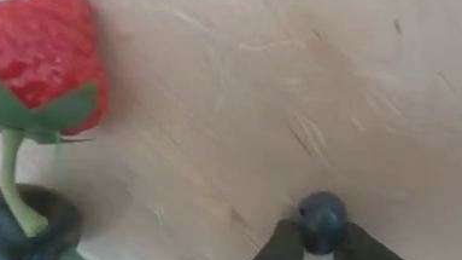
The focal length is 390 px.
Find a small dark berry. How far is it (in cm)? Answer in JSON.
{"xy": [322, 219], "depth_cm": 10.1}
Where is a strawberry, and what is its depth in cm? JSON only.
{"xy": [18, 51], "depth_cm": 7.5}
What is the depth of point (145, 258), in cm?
11.3
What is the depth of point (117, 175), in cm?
10.8
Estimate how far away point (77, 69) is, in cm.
8.1
